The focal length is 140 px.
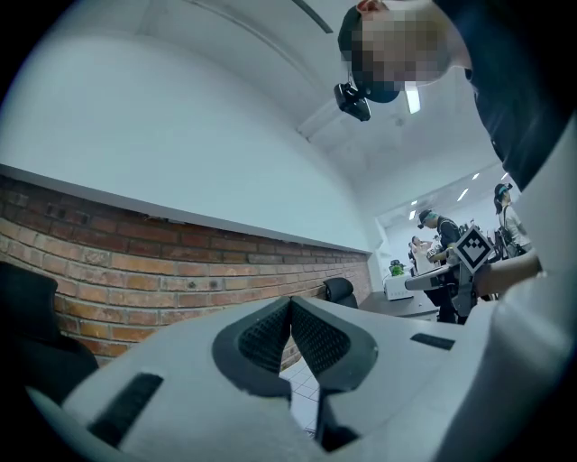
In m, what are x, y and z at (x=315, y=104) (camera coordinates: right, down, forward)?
(0.369, -1.649, 1.391)

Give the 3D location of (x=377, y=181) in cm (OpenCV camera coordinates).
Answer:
(184.2, -97.9, 239.8)

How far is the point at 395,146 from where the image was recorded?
6.610 ft

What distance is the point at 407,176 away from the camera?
1.957 meters

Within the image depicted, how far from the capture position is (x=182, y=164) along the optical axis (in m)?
0.398

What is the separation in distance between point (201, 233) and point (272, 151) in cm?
71.5

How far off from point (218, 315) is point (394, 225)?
5.770m

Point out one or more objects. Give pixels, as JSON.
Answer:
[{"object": "brick wall", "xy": [135, 262]}]

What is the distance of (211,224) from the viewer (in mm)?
488

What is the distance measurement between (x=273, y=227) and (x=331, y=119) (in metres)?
1.582

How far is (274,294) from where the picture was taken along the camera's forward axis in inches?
26.93

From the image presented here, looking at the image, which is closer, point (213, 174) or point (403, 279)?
point (213, 174)

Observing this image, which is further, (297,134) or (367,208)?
(367,208)

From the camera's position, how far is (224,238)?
588mm

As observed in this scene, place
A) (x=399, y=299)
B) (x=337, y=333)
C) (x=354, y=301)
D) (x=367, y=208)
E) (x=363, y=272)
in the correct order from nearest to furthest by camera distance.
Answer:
(x=337, y=333), (x=354, y=301), (x=399, y=299), (x=363, y=272), (x=367, y=208)

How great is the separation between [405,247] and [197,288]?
5671 millimetres

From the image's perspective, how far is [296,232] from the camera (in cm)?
75.2

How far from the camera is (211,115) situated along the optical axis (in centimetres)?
55.9
